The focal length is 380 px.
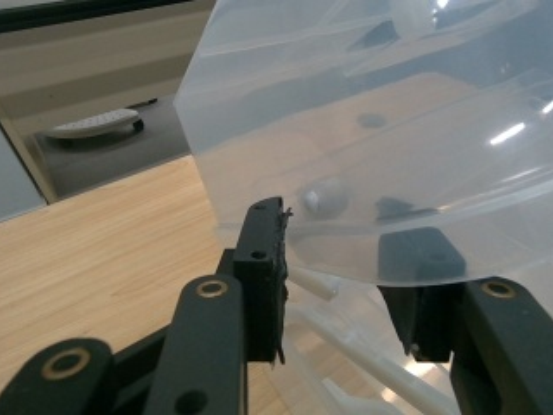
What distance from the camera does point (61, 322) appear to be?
1.034ft

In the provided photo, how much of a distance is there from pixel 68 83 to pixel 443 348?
1.447m

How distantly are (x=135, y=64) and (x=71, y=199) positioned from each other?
1.041 metres

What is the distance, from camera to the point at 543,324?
5.7 cm

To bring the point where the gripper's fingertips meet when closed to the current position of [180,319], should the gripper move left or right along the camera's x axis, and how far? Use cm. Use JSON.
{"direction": "left", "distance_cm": 3.1}

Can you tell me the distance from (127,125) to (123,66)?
0.627m

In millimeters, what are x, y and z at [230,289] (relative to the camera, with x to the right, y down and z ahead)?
(-9, 16, 71)

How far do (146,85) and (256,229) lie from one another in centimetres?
144.4

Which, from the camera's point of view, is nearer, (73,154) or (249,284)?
(249,284)

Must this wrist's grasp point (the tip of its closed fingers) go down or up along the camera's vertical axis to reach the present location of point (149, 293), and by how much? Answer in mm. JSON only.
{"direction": "down", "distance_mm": 67}

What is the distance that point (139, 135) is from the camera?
6.209 ft

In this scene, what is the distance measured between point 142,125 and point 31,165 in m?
0.731

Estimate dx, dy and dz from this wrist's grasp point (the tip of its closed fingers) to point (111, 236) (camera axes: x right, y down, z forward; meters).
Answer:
(-0.185, 0.022, 0.281)

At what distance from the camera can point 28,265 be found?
1.214ft

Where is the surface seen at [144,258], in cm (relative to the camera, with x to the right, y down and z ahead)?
(-12.6, 4.9, 36.5)

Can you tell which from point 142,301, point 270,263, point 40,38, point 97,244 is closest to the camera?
point 270,263

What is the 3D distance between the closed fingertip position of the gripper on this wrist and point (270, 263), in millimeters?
39

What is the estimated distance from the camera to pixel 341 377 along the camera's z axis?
257 millimetres

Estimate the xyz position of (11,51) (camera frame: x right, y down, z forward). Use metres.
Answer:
(-0.788, -0.466, 1.142)

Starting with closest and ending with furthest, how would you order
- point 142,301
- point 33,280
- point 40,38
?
point 142,301 < point 33,280 < point 40,38

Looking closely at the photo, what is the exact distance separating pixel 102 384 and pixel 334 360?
23.6 centimetres

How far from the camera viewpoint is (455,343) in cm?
7.1

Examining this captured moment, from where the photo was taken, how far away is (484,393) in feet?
0.205

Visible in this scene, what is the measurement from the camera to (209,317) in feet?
0.208

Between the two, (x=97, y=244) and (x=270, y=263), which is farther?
(x=97, y=244)

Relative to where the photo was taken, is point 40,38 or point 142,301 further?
point 40,38

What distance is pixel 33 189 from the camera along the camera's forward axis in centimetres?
132.7
